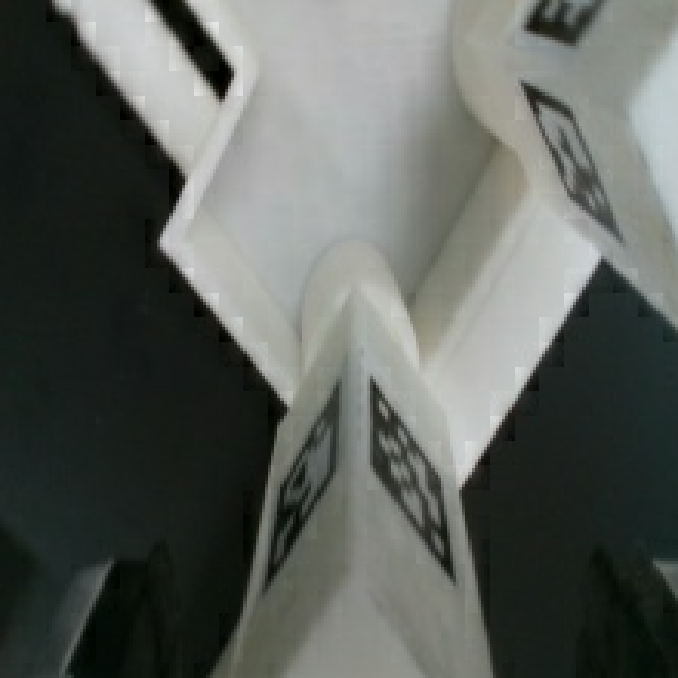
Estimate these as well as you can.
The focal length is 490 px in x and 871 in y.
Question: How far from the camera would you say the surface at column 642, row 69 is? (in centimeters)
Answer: 6.6

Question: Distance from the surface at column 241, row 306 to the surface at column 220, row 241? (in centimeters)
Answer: 1.8

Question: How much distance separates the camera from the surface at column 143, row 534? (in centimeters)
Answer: 16.7

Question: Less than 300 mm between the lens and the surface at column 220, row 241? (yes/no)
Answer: Yes.

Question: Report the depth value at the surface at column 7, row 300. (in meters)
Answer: 0.149

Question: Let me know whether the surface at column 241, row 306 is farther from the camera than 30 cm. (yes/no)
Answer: No.

